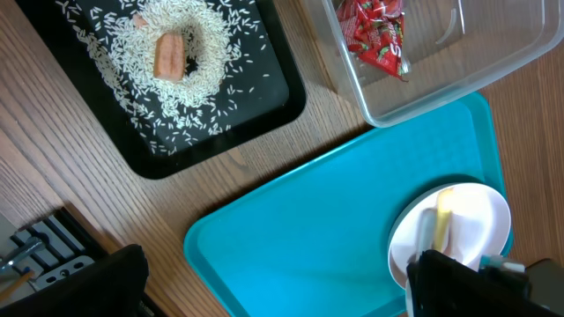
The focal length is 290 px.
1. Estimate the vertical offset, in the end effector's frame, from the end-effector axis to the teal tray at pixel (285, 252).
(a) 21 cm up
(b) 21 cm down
b
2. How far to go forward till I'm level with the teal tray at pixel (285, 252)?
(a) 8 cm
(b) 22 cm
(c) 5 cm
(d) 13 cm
b
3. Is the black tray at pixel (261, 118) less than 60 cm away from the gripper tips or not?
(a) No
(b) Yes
b
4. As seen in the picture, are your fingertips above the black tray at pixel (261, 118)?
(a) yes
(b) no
b
